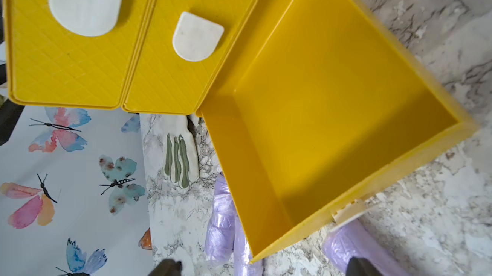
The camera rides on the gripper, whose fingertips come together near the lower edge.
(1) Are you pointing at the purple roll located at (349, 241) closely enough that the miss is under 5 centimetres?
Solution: no
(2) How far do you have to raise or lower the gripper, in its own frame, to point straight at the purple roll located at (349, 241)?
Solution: down by 6.7 centimetres
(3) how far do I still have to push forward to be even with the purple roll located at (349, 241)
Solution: 7.4 centimetres
